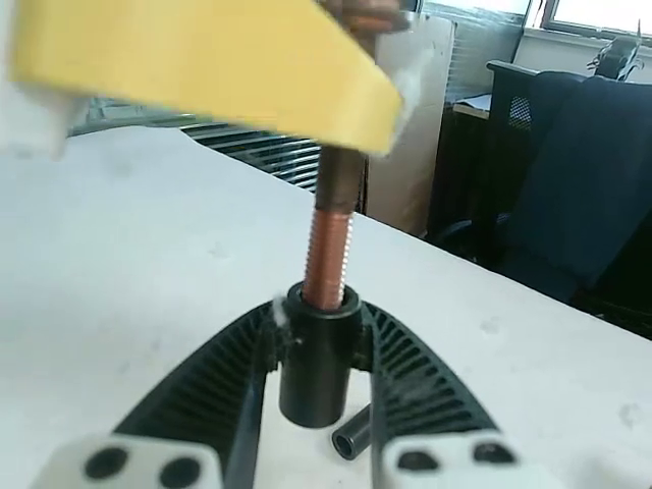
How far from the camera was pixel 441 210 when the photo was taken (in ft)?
5.334

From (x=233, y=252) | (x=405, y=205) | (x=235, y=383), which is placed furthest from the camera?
(x=405, y=205)

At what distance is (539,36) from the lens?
183.2cm

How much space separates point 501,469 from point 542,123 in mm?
497

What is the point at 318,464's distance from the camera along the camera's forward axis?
9.80 inches

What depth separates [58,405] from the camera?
25.8cm

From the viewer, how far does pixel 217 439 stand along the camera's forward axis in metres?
0.082

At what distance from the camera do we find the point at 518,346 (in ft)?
1.223

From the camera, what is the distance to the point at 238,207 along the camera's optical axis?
54.2 centimetres

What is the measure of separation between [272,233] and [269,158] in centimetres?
54.5

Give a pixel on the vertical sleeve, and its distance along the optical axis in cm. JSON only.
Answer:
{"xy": [318, 372], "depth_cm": 11.3}

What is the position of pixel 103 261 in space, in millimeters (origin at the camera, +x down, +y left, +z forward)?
(14, 199, 395)

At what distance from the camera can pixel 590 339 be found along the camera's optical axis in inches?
15.65

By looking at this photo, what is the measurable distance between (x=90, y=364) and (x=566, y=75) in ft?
1.678

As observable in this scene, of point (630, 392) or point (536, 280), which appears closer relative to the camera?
point (630, 392)

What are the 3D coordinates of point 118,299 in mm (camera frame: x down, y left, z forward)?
(41, 166, 352)

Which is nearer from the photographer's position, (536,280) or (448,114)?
(536,280)

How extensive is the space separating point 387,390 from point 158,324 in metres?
0.275
